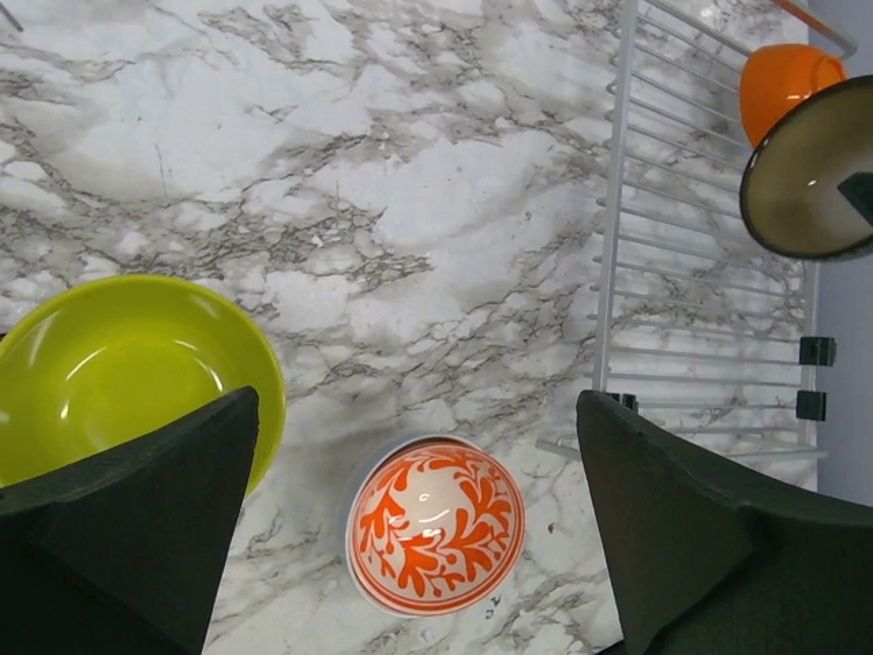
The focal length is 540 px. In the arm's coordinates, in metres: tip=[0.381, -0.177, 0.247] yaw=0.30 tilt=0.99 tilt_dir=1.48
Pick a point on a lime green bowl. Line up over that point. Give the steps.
Lime green bowl: at (123, 354)
Where the gripper would land: (255, 365)
Gap right in the image ≈ -0.074 m
Gap up in the image ≈ 0.010 m
Image right, in the arm's axes = (cos(yaw), sin(yaw)) = (cos(0.30), sin(0.30)) = (0.955, 0.296)
Image up, in the arm's axes = (-sin(yaw), cos(yaw)) = (-0.296, 0.955)
Move = gap right × image right + gap up × image up = -0.074 × (0.955, 0.296) + 0.010 × (-0.296, 0.955) = (-0.074, -0.012) m
New position = tip + move = (0.381, -0.177) + (-0.074, -0.012) = (0.307, -0.189) m
Length of the move = √((-0.074)² + (-0.012)²) = 0.075 m
Already lined up (within 0.02 m)? 0.075 ≥ 0.02, so no
